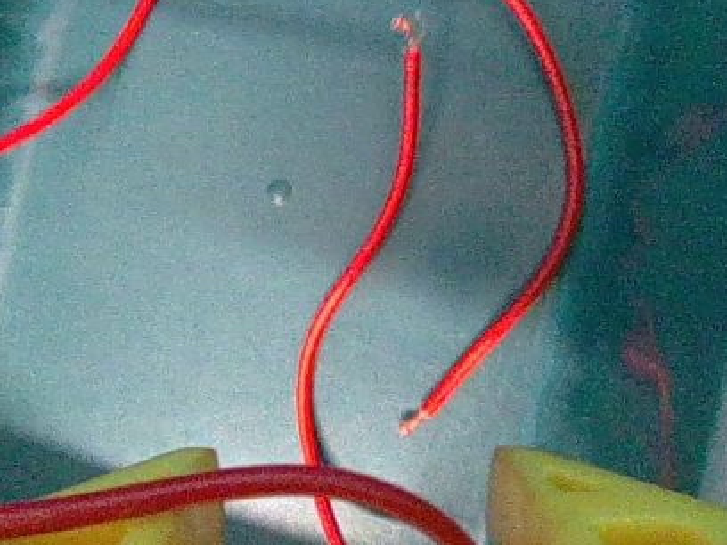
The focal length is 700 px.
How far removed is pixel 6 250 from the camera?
16.6cm

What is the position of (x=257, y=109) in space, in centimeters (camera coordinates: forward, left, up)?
(15.9, 2.5, 3.8)

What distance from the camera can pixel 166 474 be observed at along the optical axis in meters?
0.083

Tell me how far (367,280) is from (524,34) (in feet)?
0.211

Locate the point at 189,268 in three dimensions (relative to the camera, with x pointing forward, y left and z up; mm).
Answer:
(162, 40, 1)

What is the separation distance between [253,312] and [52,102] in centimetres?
7.1

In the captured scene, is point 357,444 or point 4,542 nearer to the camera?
point 4,542

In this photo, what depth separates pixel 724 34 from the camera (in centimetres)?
11.3

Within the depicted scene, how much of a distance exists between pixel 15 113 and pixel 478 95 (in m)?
0.109

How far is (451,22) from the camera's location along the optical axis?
0.502 ft

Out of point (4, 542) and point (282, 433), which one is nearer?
point (4, 542)

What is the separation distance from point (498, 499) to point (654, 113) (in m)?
0.088

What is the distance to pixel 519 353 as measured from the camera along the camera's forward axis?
15.3 cm

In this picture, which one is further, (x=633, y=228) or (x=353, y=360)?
(x=353, y=360)

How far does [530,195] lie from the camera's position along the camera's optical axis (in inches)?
5.98

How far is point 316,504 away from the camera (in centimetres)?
15.9

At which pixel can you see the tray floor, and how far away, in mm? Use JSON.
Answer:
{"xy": [164, 307], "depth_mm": 163}

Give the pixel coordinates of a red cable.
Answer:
(378, 218)

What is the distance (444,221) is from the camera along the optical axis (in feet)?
0.508
